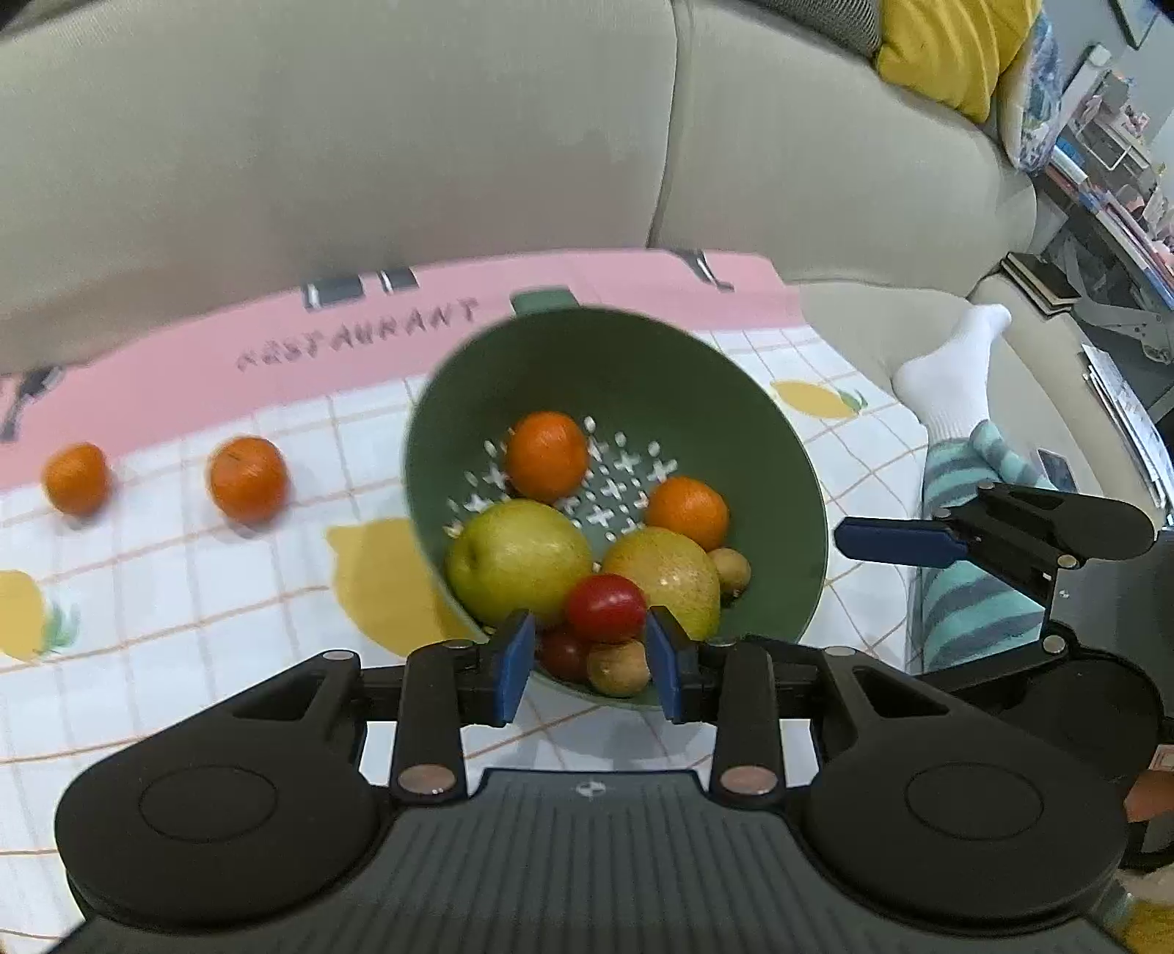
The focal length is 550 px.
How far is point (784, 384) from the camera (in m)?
0.418
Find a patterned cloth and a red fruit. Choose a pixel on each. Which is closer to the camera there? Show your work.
Patterned cloth: pixel (972, 617), depth ≈ 26.4 cm
Red fruit: pixel (605, 607), depth ≈ 20.9 cm
Compare the depths: 20.9 < 26.4
Answer: red fruit
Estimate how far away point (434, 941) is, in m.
0.036
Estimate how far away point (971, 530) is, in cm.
17.0
